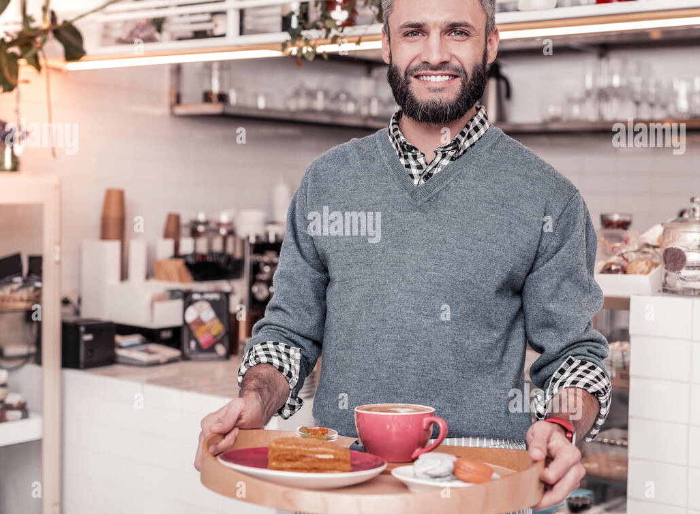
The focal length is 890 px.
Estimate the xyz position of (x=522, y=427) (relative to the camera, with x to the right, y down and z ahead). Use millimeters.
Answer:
(264, 261, 1372)

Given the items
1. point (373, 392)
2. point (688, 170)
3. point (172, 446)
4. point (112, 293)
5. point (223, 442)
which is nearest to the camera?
point (223, 442)

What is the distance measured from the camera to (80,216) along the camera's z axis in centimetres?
365

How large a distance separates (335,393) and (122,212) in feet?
8.20

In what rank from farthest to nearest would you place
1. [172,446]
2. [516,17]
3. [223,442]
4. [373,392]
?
[172,446], [516,17], [373,392], [223,442]

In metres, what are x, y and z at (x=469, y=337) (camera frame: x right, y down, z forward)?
(0.18, 0.12, 1.34)

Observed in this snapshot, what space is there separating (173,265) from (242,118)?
39.7 inches

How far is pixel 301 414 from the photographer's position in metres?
2.82

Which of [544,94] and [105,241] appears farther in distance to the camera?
[544,94]

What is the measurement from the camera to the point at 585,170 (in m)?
5.17

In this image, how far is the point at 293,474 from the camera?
1.01 meters

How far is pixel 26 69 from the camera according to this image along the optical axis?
335 cm

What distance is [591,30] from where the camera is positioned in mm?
2219

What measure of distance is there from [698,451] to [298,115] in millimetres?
2723

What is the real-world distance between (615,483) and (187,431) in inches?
52.5

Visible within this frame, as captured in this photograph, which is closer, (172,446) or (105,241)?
(172,446)

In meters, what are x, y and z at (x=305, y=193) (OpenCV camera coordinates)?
(-0.08, -0.11, 1.52)

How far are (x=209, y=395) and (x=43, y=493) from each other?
78 centimetres

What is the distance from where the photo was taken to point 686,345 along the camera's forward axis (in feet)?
6.93

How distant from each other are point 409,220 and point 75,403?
2.19 m

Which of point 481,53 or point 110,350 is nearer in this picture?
point 481,53

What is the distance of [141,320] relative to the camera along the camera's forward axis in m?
3.44

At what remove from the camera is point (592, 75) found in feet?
16.4
